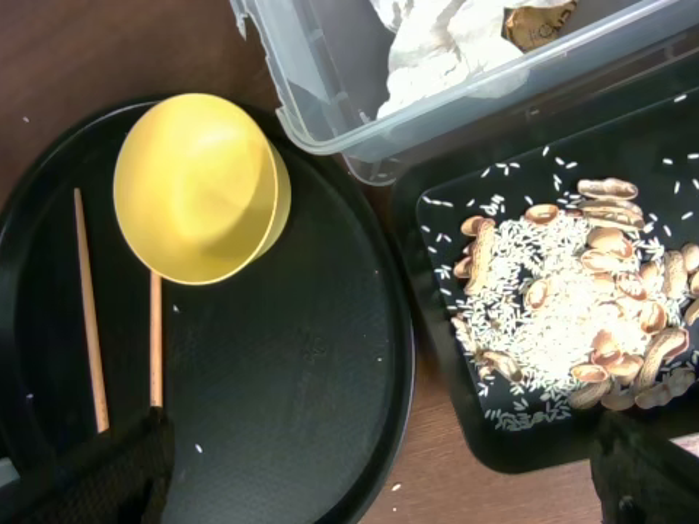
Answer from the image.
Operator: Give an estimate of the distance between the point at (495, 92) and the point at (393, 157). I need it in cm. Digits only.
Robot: 9.1
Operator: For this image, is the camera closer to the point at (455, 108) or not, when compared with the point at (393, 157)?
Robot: Yes.
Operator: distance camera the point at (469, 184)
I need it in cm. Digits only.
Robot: 29.8
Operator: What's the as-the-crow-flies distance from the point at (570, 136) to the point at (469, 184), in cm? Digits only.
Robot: 6.6
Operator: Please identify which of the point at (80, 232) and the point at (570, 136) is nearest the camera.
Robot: point at (570, 136)
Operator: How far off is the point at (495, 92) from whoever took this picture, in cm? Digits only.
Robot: 23.0
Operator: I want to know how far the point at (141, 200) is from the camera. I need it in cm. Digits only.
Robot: 34.0
